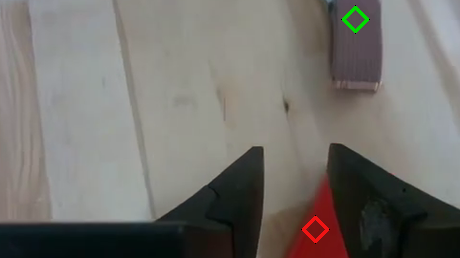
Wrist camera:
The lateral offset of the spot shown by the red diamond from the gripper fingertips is 1.1 centimetres to the right.
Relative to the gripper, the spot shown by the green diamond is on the right.
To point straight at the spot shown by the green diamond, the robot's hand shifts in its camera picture up.
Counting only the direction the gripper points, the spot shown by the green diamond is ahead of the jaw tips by 6.2 centimetres.
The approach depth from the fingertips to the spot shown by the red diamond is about 2.0 centimetres.
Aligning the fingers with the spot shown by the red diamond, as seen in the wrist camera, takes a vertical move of 5.0 centimetres down.
